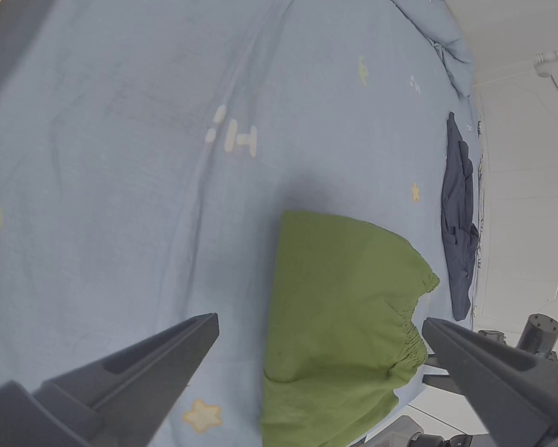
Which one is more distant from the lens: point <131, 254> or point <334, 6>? point <334, 6>
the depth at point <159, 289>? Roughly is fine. 15 cm
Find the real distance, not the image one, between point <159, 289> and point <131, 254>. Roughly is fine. 3 cm
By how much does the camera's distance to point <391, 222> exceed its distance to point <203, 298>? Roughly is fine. 14 cm
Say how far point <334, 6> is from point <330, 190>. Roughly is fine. 29 cm
